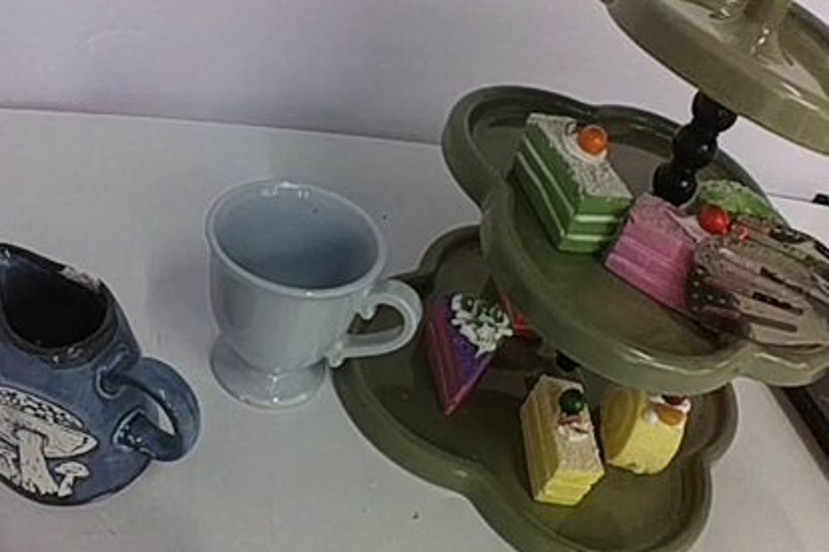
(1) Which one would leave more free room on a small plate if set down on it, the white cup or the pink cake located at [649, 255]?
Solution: the pink cake
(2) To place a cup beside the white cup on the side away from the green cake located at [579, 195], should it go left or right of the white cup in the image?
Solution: left
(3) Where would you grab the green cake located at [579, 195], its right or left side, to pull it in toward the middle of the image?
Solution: left
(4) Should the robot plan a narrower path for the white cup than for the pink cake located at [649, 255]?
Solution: no
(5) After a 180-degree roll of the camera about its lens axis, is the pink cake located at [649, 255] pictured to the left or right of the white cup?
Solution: left
